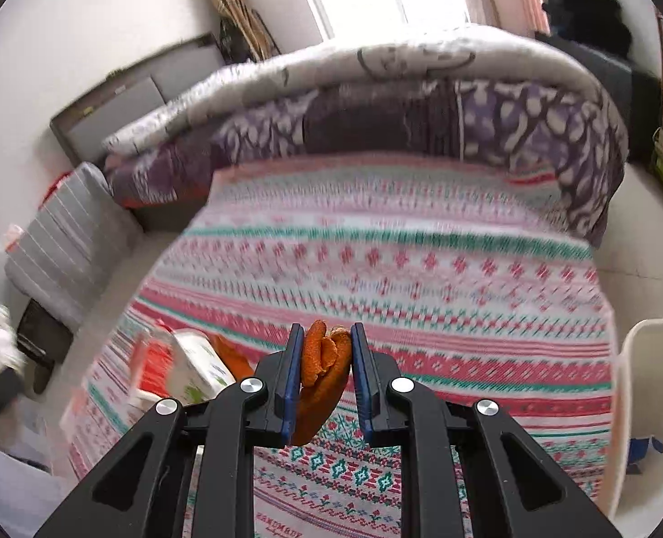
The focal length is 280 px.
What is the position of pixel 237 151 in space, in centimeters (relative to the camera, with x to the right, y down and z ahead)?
(-20.3, -25.4, 54.5)

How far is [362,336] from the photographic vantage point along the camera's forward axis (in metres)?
0.110

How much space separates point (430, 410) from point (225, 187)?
569 mm

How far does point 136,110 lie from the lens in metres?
1.229

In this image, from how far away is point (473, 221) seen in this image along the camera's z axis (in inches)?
10.60

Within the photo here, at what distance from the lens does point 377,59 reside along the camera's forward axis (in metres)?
0.393

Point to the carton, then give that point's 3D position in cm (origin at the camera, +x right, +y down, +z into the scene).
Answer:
(179, 366), at (-13.8, 8.9, 21.6)

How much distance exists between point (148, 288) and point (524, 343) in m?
0.492

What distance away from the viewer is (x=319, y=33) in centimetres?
183.8

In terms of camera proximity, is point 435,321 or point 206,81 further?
point 206,81

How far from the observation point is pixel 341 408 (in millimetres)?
198

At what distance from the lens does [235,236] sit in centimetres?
37.3

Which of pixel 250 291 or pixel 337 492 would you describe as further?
pixel 250 291

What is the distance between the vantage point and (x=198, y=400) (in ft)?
0.683

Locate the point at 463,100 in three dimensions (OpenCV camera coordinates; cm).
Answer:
(19.4, -24.7, 32.3)

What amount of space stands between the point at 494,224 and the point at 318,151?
1.052ft

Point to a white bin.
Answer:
(645, 376)

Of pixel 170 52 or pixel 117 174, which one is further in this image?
pixel 170 52

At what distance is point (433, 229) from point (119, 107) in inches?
74.30
